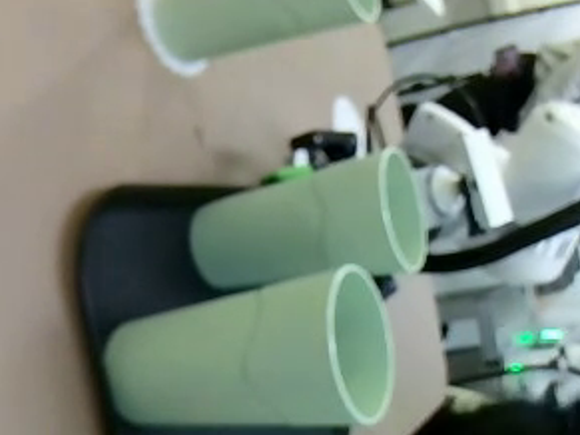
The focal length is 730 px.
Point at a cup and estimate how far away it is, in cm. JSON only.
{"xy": [293, 354], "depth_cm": 36.5}
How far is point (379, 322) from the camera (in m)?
0.429
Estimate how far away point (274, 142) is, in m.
0.687
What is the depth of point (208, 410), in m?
0.405
